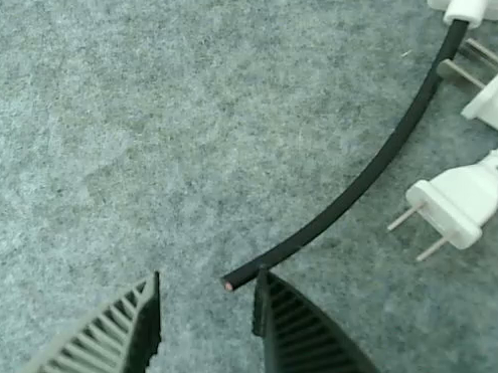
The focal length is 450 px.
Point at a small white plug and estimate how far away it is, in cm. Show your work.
Location: (459, 200)
Edge pixels: (453, 168), (481, 230)
Span in pixels = √((481 - 453)² + (230 - 168)²) = 68 px
Physical span ≈ 2.0 cm
Distance from the camera = focal length × physical span / span in pixels = 450 × 2.0 / 68 = 13.2 cm
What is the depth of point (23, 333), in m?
0.17
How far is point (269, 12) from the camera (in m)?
0.18
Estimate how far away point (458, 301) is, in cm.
14.3
